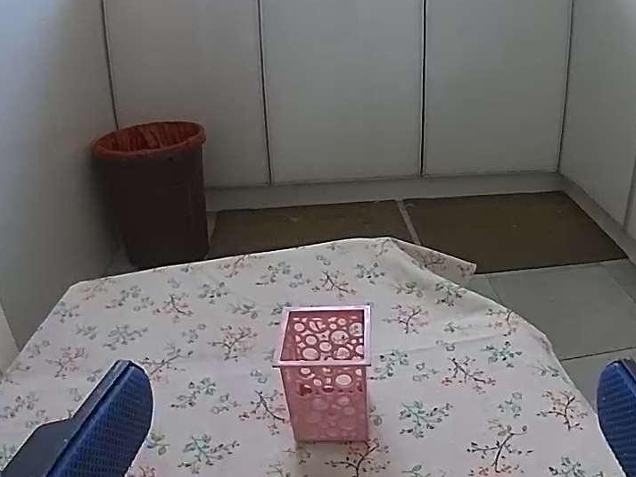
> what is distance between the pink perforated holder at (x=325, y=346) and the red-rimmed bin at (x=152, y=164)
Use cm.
roughly 74.6 cm
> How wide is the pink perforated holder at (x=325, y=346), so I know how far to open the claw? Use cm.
roughly 6.9 cm
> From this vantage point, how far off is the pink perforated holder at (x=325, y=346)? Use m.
roughly 0.488 m
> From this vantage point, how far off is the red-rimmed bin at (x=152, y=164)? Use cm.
roughly 106.5 cm
